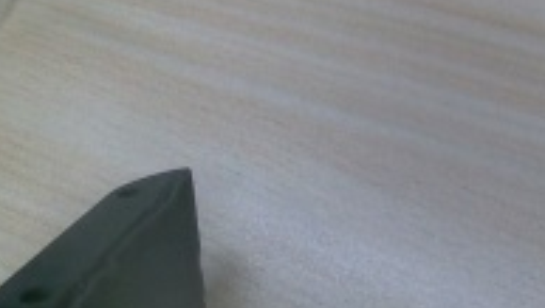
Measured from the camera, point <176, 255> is 86 millimeters away.
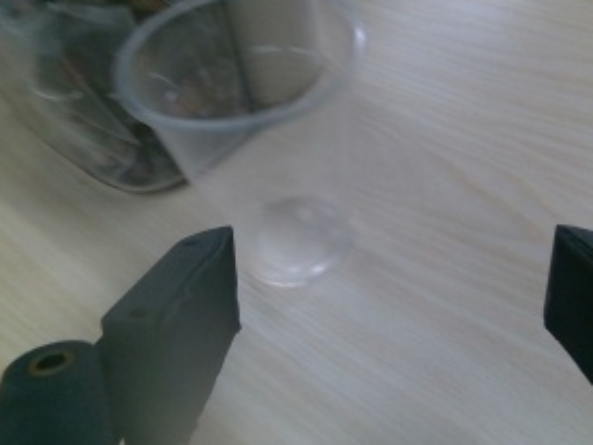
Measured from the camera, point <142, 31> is 176 millimeters away.
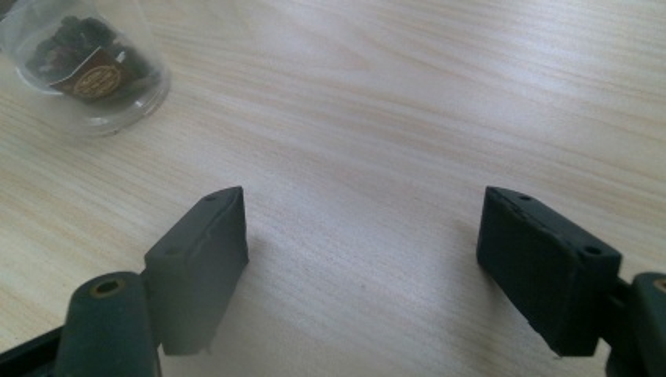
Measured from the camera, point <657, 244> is 109 millimeters away.
